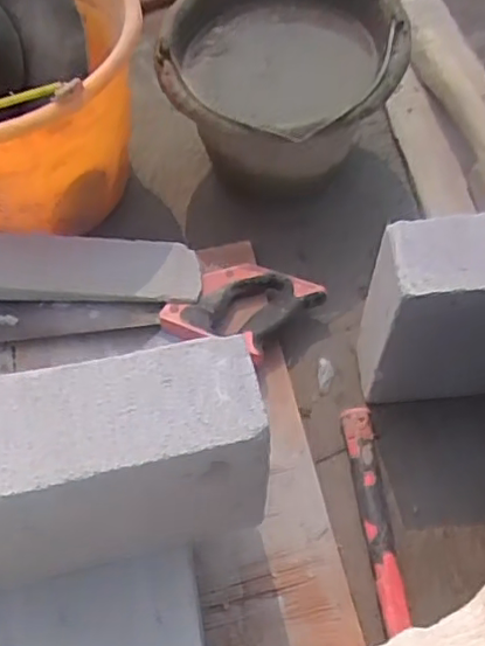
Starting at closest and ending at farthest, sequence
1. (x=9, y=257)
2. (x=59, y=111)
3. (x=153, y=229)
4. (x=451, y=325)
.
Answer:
(x=451, y=325), (x=59, y=111), (x=9, y=257), (x=153, y=229)

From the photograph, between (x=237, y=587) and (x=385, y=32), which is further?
(x=385, y=32)

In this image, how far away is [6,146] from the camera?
2.083 ft

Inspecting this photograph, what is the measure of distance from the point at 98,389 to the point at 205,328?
29.8 cm

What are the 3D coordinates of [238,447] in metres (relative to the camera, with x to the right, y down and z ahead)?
(-0.002, 0.073, 0.389)

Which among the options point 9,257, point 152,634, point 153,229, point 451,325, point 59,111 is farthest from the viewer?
point 153,229

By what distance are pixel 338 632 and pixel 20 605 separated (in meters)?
0.278

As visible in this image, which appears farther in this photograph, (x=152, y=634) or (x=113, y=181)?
(x=113, y=181)

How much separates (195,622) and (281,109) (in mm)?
541

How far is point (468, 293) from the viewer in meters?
0.536

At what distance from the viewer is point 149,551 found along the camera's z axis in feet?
1.769

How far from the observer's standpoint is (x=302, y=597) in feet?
1.941

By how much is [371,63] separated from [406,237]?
14.14 inches

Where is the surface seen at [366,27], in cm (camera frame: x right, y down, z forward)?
(13.5, -31.8, 81.0)

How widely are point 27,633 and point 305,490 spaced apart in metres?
0.283

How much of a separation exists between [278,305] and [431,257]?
20.2cm

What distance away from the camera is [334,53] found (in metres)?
0.814

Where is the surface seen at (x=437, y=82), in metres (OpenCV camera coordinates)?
(0.237, -0.287, 0.891)

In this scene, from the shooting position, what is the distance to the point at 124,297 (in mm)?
727

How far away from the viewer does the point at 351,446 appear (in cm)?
65.5

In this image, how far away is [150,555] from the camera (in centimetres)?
53.9

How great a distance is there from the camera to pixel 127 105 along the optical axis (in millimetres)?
746

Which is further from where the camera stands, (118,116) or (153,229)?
(153,229)
